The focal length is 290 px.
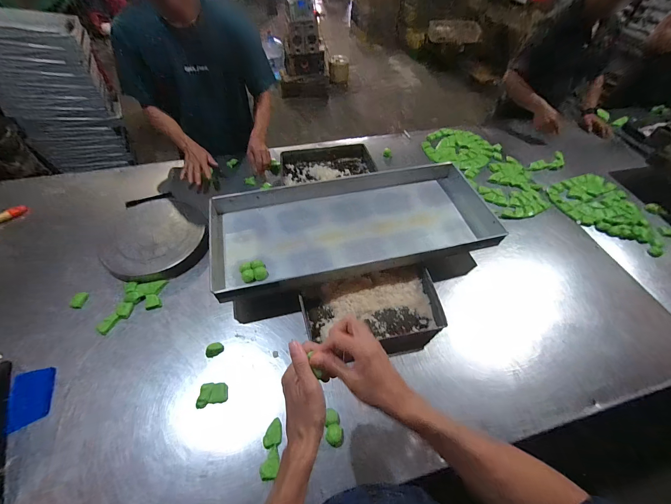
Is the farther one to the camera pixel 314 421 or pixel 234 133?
pixel 234 133

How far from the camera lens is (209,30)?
0.95 m

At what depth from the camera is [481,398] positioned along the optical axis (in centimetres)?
69.0

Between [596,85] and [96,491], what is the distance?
2.36 metres

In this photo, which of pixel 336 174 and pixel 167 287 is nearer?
pixel 167 287

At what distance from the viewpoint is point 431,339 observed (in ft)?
2.48

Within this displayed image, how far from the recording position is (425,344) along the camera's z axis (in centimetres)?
75.2

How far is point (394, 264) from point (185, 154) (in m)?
0.82

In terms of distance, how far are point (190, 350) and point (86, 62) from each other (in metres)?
1.94

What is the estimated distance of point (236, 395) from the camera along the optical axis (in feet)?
2.21

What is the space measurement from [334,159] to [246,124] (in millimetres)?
368

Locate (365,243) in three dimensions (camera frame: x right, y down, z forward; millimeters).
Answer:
(92, -27, 879)

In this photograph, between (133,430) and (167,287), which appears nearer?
(133,430)

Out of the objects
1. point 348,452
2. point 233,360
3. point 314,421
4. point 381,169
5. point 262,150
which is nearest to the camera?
point 314,421

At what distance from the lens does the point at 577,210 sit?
1.02 m

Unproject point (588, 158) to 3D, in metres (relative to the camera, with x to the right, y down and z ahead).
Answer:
(1.293, -0.477, 1.457)

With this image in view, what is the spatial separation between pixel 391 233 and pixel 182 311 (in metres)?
0.65

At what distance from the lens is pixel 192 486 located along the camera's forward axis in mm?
572

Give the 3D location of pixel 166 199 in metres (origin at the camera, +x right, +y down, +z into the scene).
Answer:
(-0.567, -0.175, 0.959)

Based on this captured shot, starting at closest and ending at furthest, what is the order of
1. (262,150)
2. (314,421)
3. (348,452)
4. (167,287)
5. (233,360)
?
1. (314,421)
2. (348,452)
3. (233,360)
4. (167,287)
5. (262,150)

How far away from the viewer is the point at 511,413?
0.66 meters

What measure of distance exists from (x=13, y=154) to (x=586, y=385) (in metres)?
2.13

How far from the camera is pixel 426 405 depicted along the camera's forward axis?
1.168 feet
